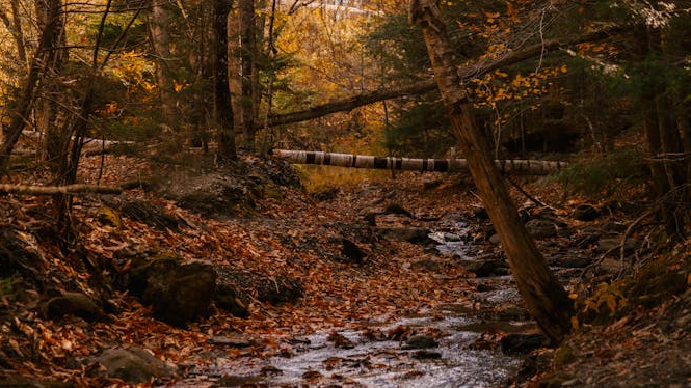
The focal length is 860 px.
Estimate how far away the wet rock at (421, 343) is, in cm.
885.9
